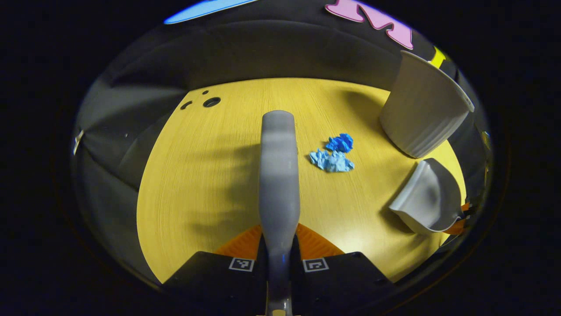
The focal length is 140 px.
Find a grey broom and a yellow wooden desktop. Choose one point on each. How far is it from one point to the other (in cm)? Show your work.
Grey broom: at (278, 175), depth: about 11.0 cm
Yellow wooden desktop: at (197, 184), depth: about 19.9 cm
Difference in the image plane: about 13.8 cm
Depth difference = 19.9 - 11.0 = 8.9 cm
Distance = sqrt(difference in the image plane^2 + depth difference^2) = sqrt(13.8^2 + 8.9^2) = 16.4 cm
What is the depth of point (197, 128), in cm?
26.8
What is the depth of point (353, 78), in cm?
37.1
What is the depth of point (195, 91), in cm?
37.8
